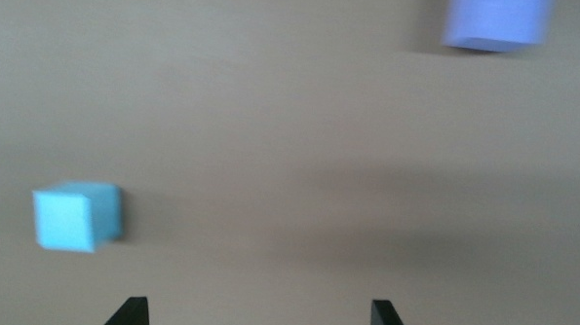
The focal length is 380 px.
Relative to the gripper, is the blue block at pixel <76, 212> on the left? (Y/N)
Y
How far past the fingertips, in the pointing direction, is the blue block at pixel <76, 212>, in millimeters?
236 mm
